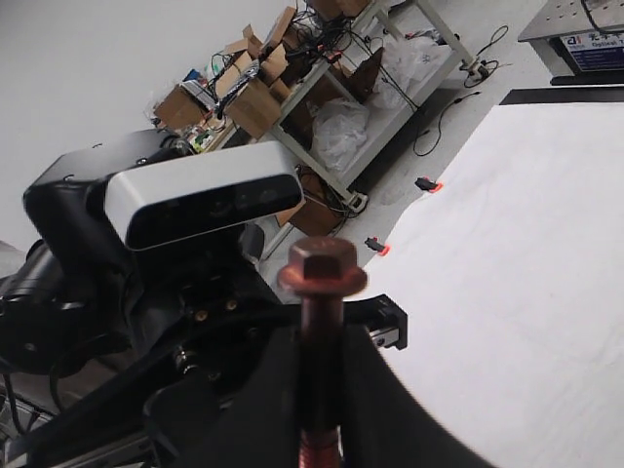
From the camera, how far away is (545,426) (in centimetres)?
38.9

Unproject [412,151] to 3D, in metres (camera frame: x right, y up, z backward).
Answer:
(0.475, 0.308, -2.380)

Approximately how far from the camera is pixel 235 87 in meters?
2.155

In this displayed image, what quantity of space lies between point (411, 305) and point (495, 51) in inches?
83.90

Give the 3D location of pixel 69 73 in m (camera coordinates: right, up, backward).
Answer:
(-1.594, 0.902, -3.115)

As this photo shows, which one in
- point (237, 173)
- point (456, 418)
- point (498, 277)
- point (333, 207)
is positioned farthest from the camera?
point (333, 207)

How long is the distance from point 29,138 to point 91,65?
0.612 m

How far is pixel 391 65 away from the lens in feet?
8.286

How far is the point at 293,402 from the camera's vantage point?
8.6 cm

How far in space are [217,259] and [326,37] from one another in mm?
2126

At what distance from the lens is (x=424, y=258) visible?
636mm

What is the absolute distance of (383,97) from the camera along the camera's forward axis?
8.191 feet

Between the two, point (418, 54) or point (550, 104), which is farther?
point (418, 54)

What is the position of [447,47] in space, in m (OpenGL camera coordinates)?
(0.642, 0.822, -2.384)

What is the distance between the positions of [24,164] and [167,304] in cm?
347.9

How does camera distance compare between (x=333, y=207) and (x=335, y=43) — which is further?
(x=333, y=207)

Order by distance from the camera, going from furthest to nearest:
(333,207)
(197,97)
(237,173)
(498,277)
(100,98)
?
(100,98)
(197,97)
(333,207)
(498,277)
(237,173)

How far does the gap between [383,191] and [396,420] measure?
2.292m

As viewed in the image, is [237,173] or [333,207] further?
[333,207]

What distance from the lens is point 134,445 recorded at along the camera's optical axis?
14.4 centimetres

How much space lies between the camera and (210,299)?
16.4 centimetres

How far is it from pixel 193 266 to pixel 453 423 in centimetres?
37.0

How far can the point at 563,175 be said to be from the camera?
544 mm
